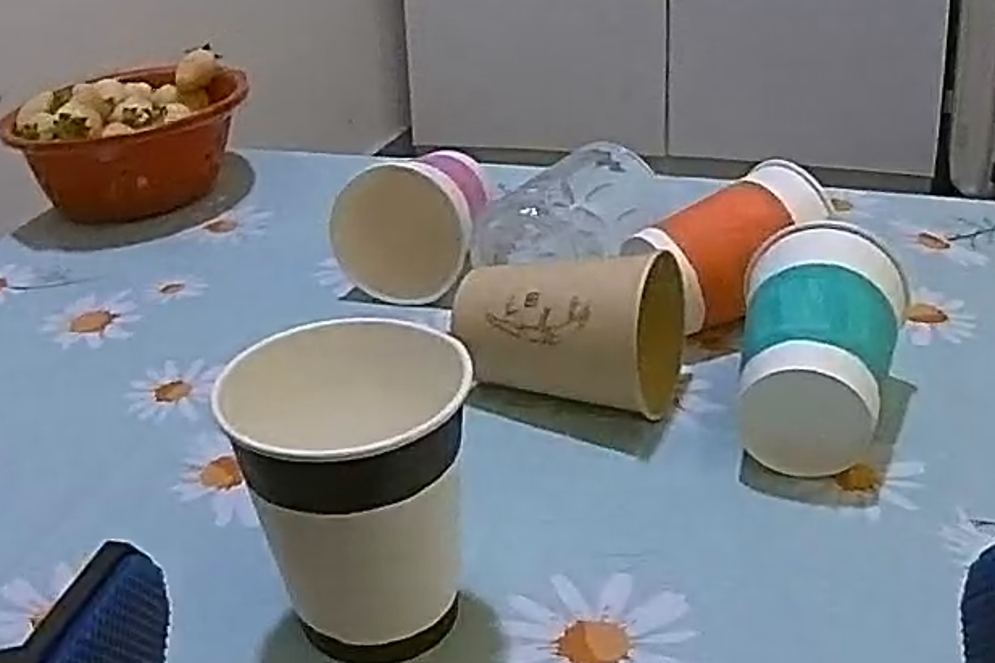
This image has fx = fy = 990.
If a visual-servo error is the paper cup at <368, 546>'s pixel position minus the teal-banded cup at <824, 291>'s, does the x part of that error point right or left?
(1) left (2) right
1

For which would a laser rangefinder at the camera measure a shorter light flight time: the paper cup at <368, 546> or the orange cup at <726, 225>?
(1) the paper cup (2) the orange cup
1

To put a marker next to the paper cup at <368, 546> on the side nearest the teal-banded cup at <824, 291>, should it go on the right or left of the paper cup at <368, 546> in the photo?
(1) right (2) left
1

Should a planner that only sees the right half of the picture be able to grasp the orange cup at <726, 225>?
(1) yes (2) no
1

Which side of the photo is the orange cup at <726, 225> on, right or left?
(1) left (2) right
2

